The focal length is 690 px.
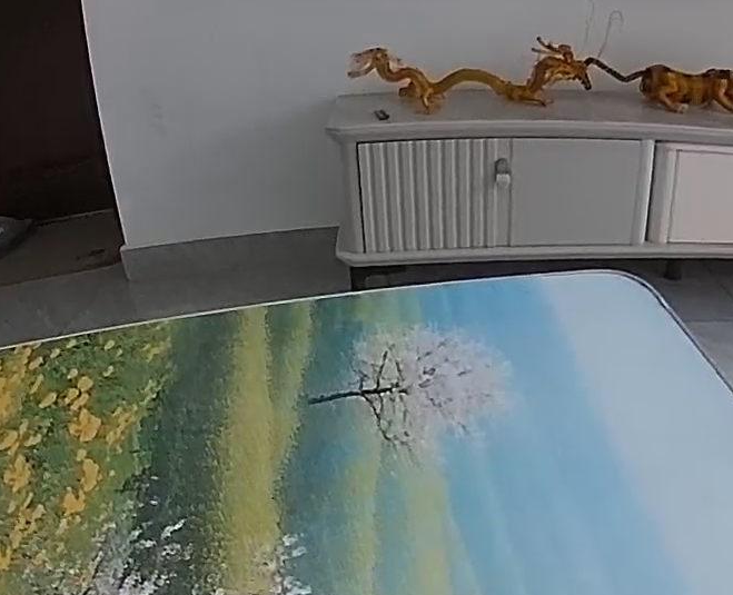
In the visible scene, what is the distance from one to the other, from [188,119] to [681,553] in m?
1.507

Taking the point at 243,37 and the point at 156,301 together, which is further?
the point at 156,301

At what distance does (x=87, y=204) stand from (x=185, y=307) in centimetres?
96.6

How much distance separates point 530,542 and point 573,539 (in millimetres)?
20

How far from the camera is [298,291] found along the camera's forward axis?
5.139 ft

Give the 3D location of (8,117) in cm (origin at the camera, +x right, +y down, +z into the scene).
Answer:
(-127.4, -68.0, 214.2)

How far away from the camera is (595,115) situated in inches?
50.30

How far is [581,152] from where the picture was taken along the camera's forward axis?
1.261 m

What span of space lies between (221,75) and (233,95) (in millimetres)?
55

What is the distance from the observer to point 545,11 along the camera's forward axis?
1394 millimetres

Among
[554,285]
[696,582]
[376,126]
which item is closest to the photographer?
[696,582]

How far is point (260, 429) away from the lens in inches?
15.04

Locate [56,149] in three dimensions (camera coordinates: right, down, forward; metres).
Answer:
(-1.086, -0.547, 2.188)

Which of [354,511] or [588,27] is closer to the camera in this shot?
[354,511]

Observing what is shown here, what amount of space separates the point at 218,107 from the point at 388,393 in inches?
50.99

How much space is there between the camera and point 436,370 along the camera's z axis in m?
0.418

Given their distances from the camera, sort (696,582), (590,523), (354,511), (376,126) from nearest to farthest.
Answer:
(696,582) < (590,523) < (354,511) < (376,126)

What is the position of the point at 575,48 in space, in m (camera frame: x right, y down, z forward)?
(0.452, -0.579, 1.428)

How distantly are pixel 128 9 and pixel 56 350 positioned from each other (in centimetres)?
123.1

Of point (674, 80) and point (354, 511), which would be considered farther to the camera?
point (674, 80)

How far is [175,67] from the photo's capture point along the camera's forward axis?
1.498 m

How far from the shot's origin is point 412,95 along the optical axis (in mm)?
1414

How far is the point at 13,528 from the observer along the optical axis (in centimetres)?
32.6
